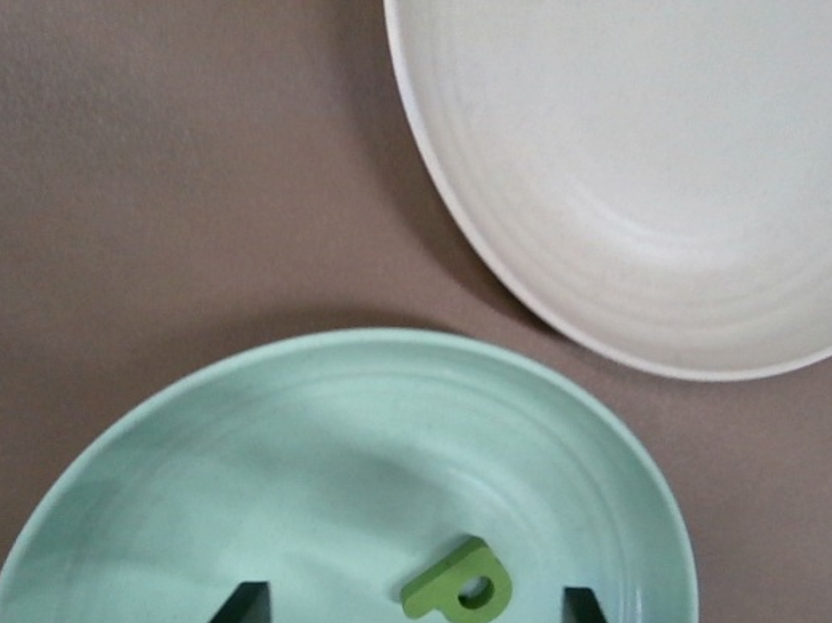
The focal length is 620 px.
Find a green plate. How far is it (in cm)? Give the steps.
Pixel: (319, 465)
Edges: (13, 549), (690, 549)
Apparent size = 690 - 13 = 677 px
Physical size ≈ 18.1 cm
Depth = focal length * physical size / apparent size = 620 * 18.1 / 677 = 16.6 cm
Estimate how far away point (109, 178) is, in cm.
15.9
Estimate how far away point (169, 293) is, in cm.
16.8
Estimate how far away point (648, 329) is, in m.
0.185
